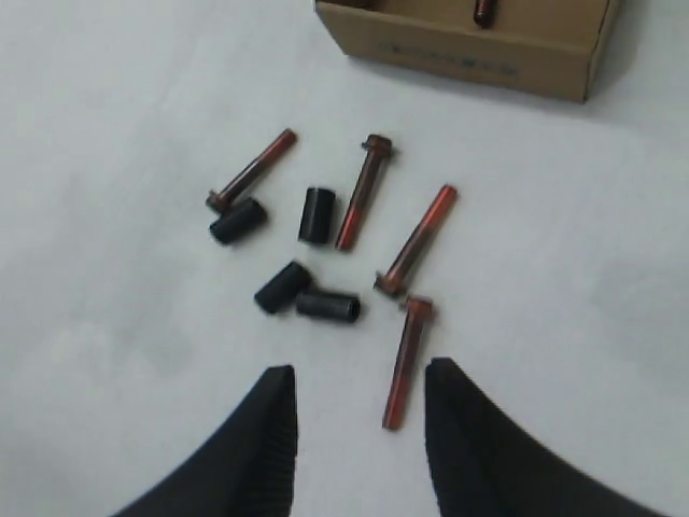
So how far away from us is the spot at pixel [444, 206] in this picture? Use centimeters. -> I'd estimate 29.2 cm.
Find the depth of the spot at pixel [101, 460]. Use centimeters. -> It's about 33.9 cm away.
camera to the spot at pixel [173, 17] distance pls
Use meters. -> About 0.406 m.
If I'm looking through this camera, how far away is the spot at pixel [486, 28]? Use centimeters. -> Roughly 30.4 cm.
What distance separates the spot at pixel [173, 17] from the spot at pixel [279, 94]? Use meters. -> It comes to 0.123 m.
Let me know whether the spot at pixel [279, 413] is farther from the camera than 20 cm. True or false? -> False.
